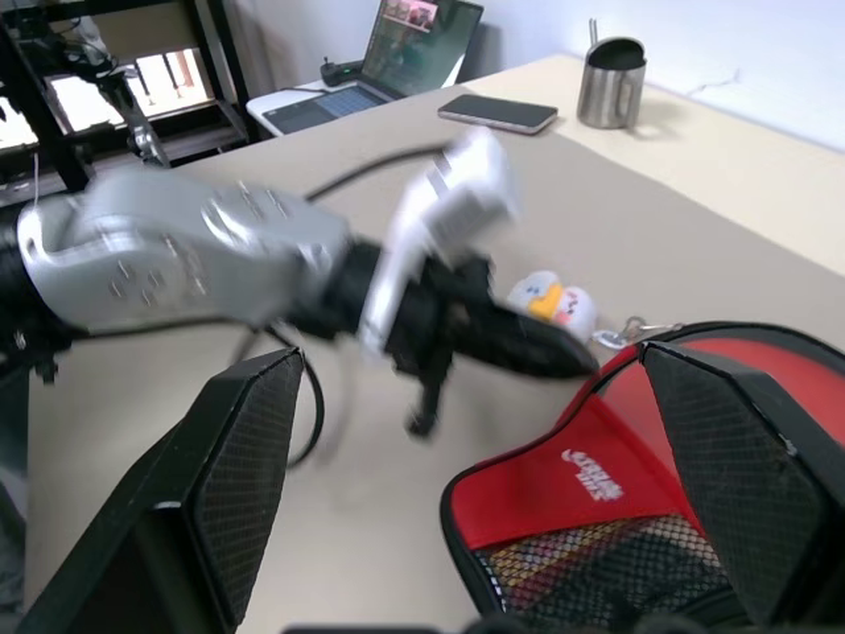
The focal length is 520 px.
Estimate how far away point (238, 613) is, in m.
0.07
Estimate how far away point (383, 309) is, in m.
0.23
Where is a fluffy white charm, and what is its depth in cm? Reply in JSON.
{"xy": [538, 296], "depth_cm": 35.0}
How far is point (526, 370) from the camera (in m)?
0.24
